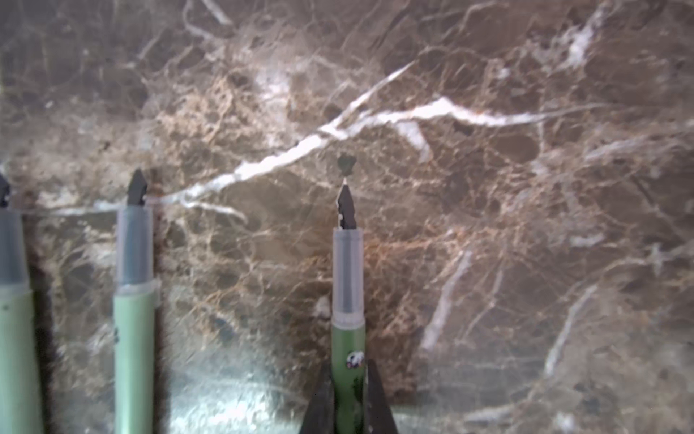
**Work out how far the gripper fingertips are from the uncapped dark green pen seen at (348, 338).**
19 millimeters

